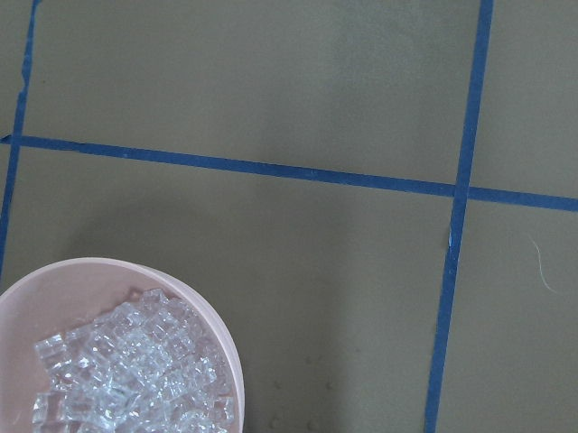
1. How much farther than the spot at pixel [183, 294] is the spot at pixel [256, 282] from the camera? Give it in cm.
8.8 cm.
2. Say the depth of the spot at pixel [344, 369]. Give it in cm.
34.4 cm.
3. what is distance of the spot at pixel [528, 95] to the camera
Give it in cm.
32.8 cm.
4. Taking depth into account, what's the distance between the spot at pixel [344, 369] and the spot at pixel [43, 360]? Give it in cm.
24.3 cm.
